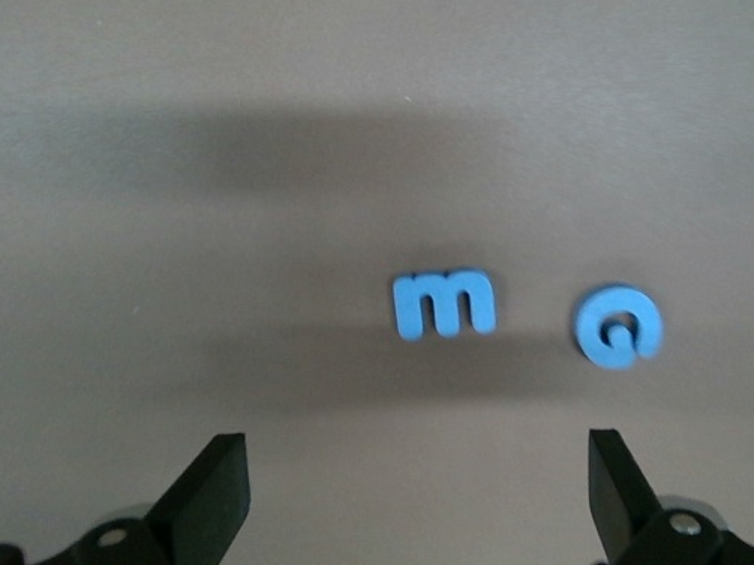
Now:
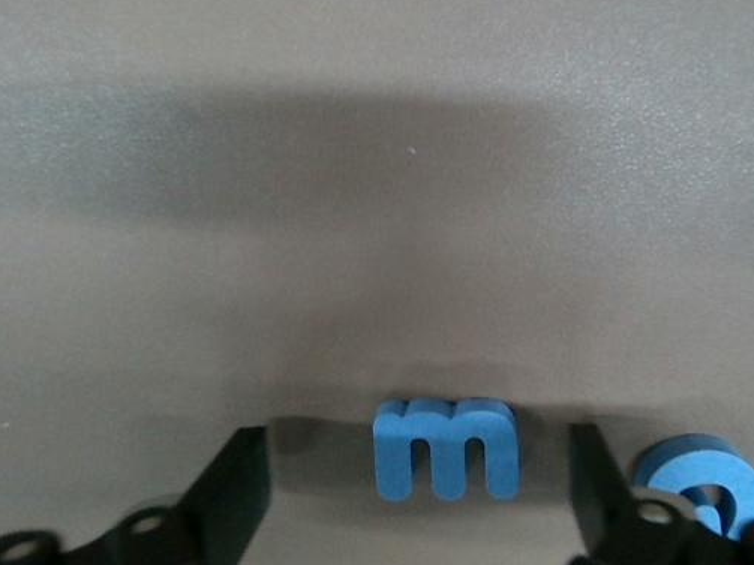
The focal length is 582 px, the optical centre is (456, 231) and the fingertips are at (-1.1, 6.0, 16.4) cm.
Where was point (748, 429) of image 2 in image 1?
[648, 274]
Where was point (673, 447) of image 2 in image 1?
[596, 289]
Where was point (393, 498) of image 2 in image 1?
[410, 338]
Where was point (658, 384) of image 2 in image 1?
[587, 250]
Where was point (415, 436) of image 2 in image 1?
[423, 293]
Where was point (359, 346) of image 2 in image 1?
[379, 237]
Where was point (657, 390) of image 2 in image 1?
[585, 254]
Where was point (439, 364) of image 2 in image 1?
[436, 244]
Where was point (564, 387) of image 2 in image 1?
[521, 254]
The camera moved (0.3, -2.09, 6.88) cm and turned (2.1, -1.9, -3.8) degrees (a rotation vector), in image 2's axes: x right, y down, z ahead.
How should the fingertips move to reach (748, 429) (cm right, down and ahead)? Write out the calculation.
In image 1: (648, 274)
Lens distortion: small
With the camera's turn undone = (648, 274) rotated by (-2.1, 1.9, 3.8) degrees = (666, 310)
Disparity in y = 310 - 429 = -119 px
Pixels from centre = 310 - 231 = 79 px
Depth = (focal length × move down - pixels from centre × move ahead) / disparity = (582 × (-2.09) - 79 × 6.88) / (-119) = (-1216.38 - 543.52) / (-119) = -1759.9 / (-119) = 14.8 cm
Right of the camera = (x - centre x) × depth / focal length = (748 - 456) × 14.8 / 582 = 7.4 cm
Down from the camera = (y - centre y) × depth / focal length = (429 - 231) × 14.8 / 582 = 5.0 cm
From the fingertips = (right, down, depth) - fingertips = (7.4, 5.0, 14.8) - (-1.1, 6.0, 16.4) = (8.5, -1.0, -1.6) cm
Between the fingers? no
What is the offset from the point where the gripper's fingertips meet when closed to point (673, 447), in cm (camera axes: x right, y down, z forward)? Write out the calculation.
In image 1: (596, 289)
Lens distortion: small
With the camera's turn undone = (596, 289) rotated by (-2.1, 1.9, 3.8) degrees = (612, 321)
Disparity in y = 321 - 447 = -126 px
Pixels from centre = 321 - 231 = 90 px
Depth = (focal length × move down - pixels from centre × move ahead) / disparity = (582 × (-2.09) - 90 × 6.88) / (-126) = (-1216.38 - 619.2) / (-126) = -1835.58 / (-126) = 14.6 cm
Right of the camera = (x - centre x) × depth / focal length = (673 - 456) × 14.6 / 582 = 5.4 cm
Down from the camera = (y - centre y) × depth / focal length = (447 - 231) × 14.6 / 582 = 5.4 cm
From the fingertips = (right, down, depth) - fingertips = (5.4, 5.4, 14.6) - (-1.1, 6.0, 16.4) = (6.5, -0.6, -1.8) cm
Between the fingers? no
